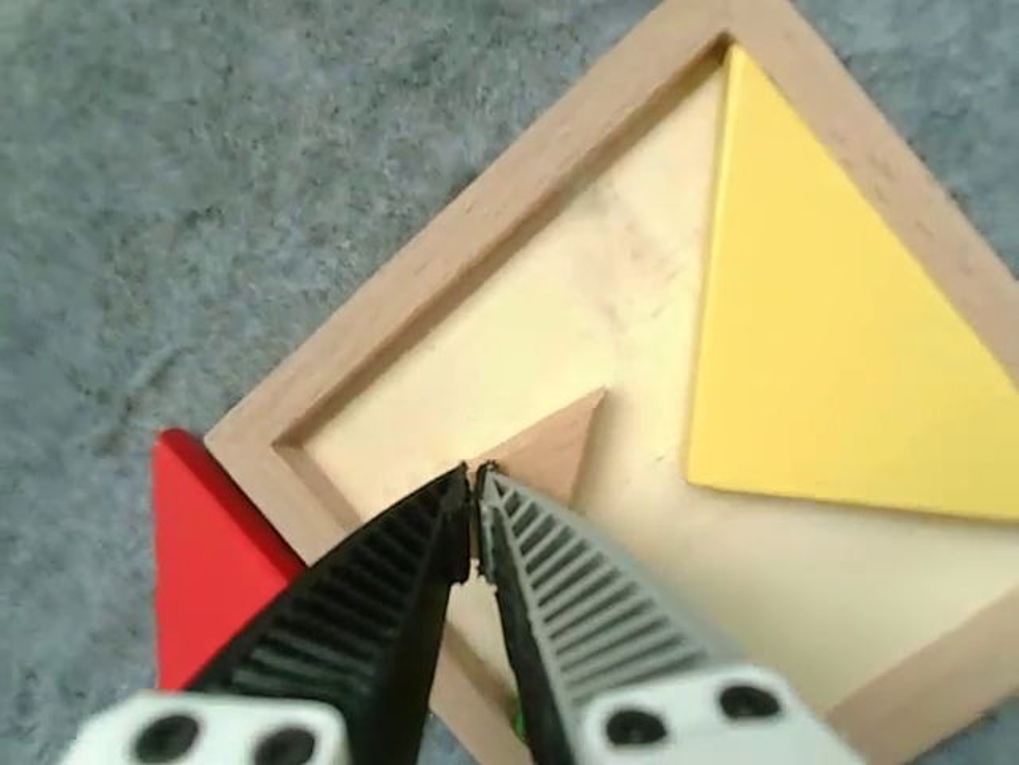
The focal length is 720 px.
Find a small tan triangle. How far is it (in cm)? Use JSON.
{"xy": [543, 455], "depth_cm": 12.4}
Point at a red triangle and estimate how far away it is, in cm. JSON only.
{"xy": [225, 561], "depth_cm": 13.5}
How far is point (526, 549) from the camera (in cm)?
10.6
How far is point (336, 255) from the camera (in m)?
0.132
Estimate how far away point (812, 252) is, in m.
0.113
